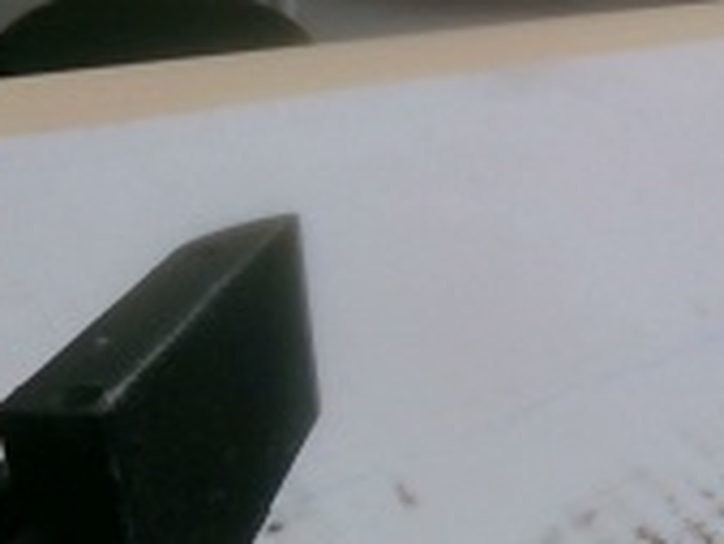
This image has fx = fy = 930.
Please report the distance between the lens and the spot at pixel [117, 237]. Its depth is about 32.5 cm.
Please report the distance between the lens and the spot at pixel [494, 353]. Its depth is about 28.0 cm.
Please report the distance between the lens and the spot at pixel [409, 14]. Its depth is about 215.7 cm.
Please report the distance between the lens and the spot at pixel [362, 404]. Its depth is about 26.4 cm.
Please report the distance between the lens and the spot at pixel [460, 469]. Its depth is about 24.4 cm.
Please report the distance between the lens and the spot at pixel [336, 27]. Its depth is about 207.3 cm.
